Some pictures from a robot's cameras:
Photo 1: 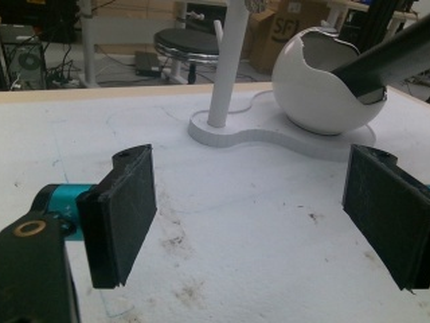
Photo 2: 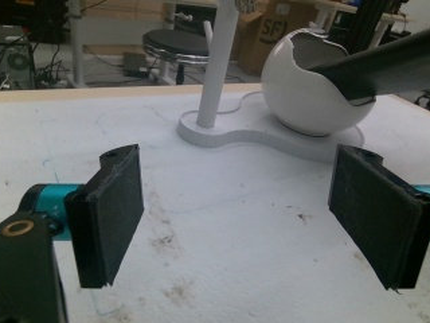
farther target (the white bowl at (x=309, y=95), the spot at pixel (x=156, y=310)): the white bowl at (x=309, y=95)
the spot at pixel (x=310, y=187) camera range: 29.0 cm
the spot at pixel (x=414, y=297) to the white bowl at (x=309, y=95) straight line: 19.6 cm
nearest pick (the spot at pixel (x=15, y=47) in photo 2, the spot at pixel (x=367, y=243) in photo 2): the spot at pixel (x=367, y=243) in photo 2
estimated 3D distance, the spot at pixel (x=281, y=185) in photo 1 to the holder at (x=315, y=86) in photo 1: 10.8 cm
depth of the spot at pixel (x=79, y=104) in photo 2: 33.3 cm
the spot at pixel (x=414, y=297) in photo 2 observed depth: 20.4 cm
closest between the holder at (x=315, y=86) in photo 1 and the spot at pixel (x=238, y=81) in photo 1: the holder at (x=315, y=86) in photo 1
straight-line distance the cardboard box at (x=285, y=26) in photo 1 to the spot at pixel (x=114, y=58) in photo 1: 141.1 cm
